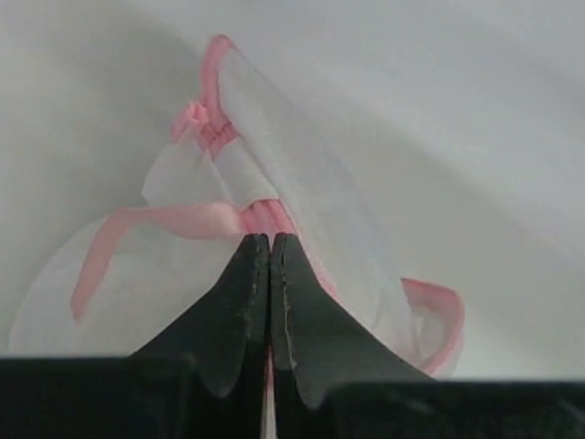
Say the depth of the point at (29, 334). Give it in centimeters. 30.0 cm.
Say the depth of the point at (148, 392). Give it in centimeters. 3.4 cm.
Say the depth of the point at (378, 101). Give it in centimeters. 43.1 cm.
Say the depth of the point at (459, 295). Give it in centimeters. 39.4 cm.
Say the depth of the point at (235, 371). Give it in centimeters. 7.2 cm.
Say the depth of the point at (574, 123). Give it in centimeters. 48.4 cm.
